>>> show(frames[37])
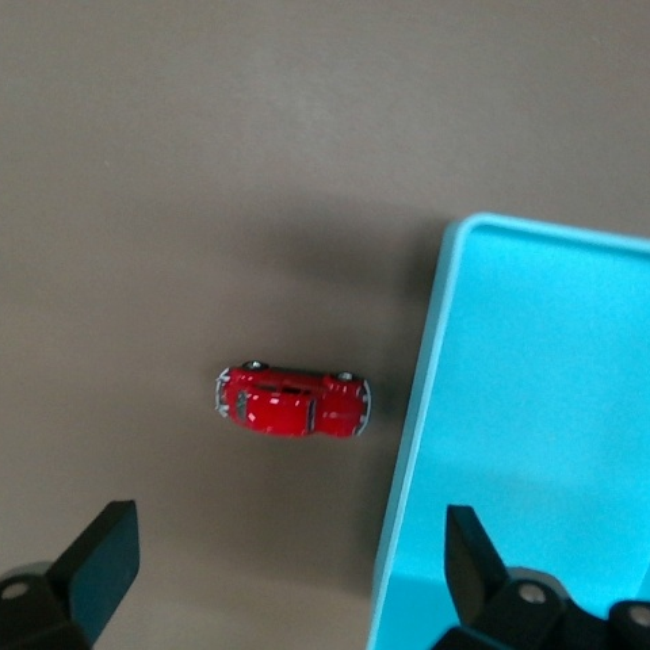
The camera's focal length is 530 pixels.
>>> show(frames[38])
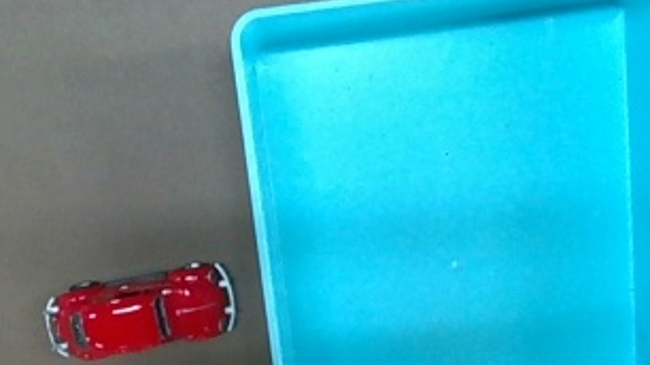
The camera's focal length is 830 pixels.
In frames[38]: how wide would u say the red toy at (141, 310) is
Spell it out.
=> Four centimetres
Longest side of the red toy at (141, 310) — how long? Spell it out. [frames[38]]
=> Twelve centimetres
